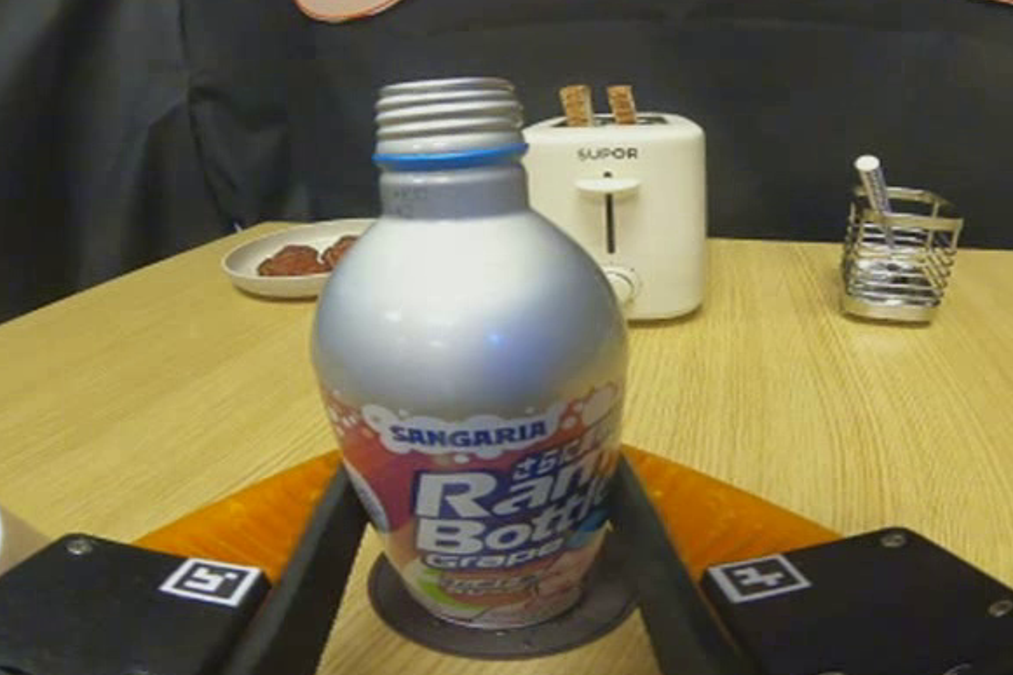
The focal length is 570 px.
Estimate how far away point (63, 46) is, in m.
0.647
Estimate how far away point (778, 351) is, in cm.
32.0
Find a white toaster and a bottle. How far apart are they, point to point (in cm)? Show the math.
White toaster: at (614, 173), depth ~ 38.8 cm
Bottle: at (466, 347), depth ~ 9.1 cm
Difference across the image ~ 13.5 cm
Depth difference = 38.8 - 9.1 = 29.7 cm
Total distance = sqrt(difference across the image**2 + depth difference**2) = sqrt(13.5**2 + 29.7**2) = 32.6 cm
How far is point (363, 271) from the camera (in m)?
0.102
